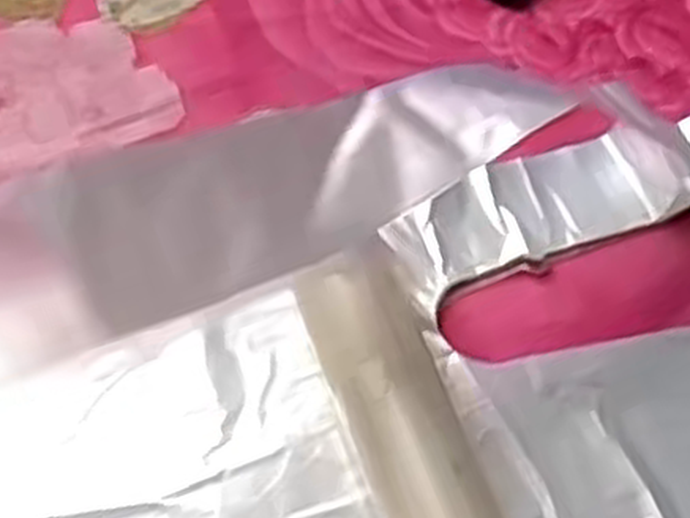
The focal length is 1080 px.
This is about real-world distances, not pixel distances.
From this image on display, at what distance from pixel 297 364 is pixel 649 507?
0.142 m

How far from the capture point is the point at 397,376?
0.382 m

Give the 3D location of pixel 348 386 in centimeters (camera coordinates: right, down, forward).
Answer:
(0.1, 4.6, 38.8)

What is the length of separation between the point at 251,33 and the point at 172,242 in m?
0.240

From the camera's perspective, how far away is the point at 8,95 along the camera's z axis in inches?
19.73

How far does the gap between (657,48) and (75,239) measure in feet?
1.124

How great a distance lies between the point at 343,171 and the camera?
0.368m

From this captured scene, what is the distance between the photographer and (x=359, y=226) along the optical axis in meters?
0.360

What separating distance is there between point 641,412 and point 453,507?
96 millimetres

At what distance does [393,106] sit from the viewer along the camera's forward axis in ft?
1.265

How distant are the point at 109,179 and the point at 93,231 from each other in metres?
0.020

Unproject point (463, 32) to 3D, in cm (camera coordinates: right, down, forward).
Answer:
(5.9, -11.1, 53.3)

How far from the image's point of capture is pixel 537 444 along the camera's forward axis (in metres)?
0.402

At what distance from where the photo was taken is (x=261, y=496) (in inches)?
15.42

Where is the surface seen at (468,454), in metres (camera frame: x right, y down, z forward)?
(0.042, 0.067, 0.367)

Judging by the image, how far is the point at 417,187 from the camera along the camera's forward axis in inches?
14.45

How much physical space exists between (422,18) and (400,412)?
23.5 cm

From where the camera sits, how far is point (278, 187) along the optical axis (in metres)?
0.350
